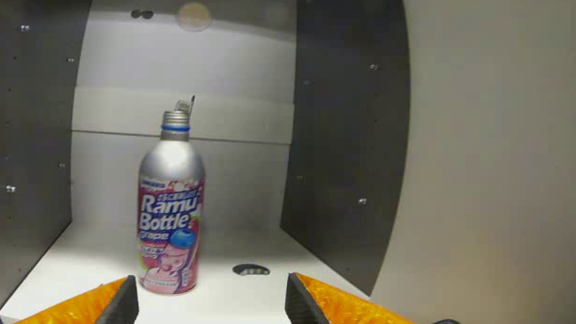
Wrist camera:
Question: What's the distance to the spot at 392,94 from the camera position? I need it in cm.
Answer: 28.3 cm

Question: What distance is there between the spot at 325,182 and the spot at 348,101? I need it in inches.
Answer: 4.8 in

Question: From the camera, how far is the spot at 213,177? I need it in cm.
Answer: 46.1 cm

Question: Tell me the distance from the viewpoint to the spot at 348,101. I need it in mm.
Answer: 353 mm

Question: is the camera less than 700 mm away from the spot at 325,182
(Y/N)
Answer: Y

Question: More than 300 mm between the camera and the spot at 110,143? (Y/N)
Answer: Y

